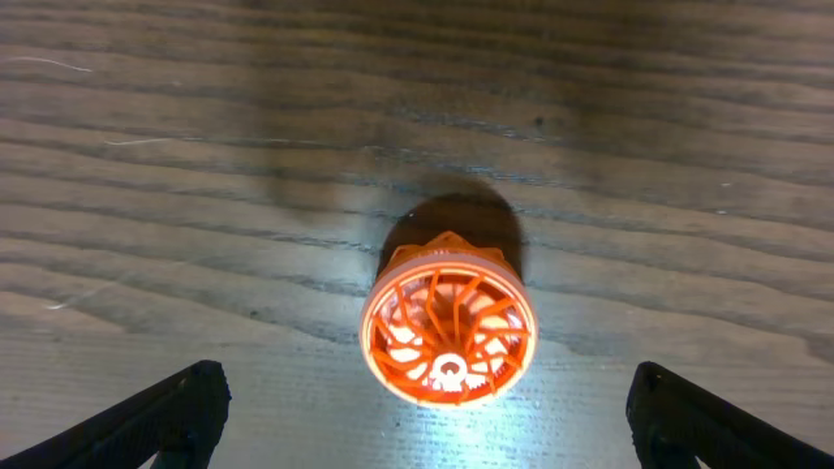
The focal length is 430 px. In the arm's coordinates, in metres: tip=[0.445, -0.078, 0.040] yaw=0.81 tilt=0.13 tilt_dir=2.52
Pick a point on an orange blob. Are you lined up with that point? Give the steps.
Orange blob: pixel (447, 332)
Going straight down, the gripper lands at: (420, 328)
Gap right in the picture ≈ 0.008 m
Gap up in the picture ≈ -0.001 m
Picture right, in the arm's axes = (cos(yaw), sin(yaw)) = (cos(0.81), sin(0.81)) = (0.689, 0.724)
Picture up, in the arm's axes = (-sin(yaw), cos(yaw)) = (-0.724, 0.689)
Move = gap right × picture right + gap up × picture up = 0.008 × (0.689, 0.724) + (-0.001) × (-0.724, 0.689) = (0.006, 0.005) m
Target = tip + move = (0.445, -0.078) + (0.006, 0.005) = (0.451, -0.073) m
Length of the move = √(0.006² + 0.005²) = 0.008 m
Lined up (within 0.02 m)? 0.008 < 0.02, so yes
